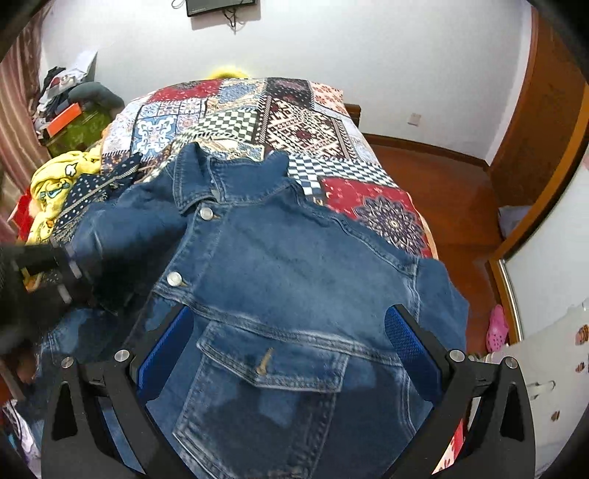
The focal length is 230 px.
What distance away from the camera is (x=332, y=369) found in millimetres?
172

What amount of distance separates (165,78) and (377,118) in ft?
4.76

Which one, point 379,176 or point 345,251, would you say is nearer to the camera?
point 345,251

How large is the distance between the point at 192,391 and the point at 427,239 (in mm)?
357

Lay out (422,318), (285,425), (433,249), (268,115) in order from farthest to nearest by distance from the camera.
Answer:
(268,115) → (433,249) → (422,318) → (285,425)

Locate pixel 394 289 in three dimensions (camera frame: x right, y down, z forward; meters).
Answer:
(0.112, 0.047, 0.214)

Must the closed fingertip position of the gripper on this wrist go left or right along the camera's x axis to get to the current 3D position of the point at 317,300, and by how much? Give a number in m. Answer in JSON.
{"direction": "right", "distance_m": 0.028}

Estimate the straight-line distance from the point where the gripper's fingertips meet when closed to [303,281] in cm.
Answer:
10.0

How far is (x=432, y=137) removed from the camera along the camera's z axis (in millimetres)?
1314

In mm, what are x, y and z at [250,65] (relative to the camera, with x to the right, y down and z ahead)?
(-222, -1060, 1035)

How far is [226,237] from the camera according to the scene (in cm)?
26.6

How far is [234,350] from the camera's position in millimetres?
182

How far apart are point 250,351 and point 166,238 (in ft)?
0.55

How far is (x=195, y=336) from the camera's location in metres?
0.19

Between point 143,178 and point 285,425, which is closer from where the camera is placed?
point 285,425

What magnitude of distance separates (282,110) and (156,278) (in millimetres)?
480

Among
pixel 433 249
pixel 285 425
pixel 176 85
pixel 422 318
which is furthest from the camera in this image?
pixel 176 85

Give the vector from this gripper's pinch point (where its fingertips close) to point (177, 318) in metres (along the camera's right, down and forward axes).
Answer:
(-0.051, -0.003, -0.038)

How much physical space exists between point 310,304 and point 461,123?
1.86 meters

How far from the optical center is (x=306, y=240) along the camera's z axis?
0.26m

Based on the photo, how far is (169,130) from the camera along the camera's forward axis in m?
0.51

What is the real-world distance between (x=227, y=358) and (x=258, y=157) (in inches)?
13.74

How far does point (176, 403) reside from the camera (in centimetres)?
13.6

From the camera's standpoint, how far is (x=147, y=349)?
0.07 metres

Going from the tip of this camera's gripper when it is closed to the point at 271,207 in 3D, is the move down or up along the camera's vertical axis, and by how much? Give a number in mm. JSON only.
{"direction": "up", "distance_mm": 83}

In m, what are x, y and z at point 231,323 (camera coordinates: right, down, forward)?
(-0.052, 0.074, 0.200)

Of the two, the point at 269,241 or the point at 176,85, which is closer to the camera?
the point at 269,241
